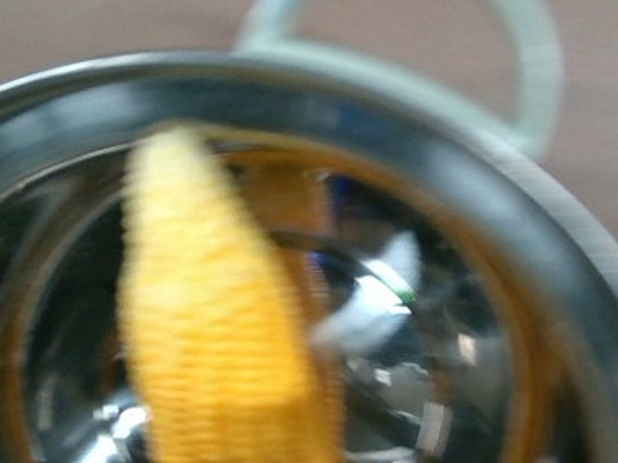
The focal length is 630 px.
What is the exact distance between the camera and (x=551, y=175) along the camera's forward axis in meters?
0.26

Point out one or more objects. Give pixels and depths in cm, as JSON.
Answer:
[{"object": "yellow tapered corn cob", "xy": [230, 395], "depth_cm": 16.7}]

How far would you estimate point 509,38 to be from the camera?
0.25m

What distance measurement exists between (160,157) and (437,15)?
14.7cm

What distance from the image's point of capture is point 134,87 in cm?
15.3

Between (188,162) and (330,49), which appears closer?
(188,162)

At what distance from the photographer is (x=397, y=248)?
0.796 feet

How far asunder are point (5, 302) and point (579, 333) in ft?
0.58

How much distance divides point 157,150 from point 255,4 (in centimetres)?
13.1

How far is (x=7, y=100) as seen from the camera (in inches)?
5.96

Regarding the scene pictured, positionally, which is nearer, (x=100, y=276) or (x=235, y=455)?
(x=235, y=455)

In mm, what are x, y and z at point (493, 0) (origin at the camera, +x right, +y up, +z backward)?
(75, 93, -253)

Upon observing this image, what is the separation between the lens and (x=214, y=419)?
0.553 ft

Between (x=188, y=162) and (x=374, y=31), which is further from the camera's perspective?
(x=374, y=31)

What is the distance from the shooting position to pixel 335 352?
0.26 meters

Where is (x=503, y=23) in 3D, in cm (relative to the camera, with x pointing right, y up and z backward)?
(7.9, 8.5, -25.3)

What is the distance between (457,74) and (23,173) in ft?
0.56

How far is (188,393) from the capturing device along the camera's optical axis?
16.8 centimetres
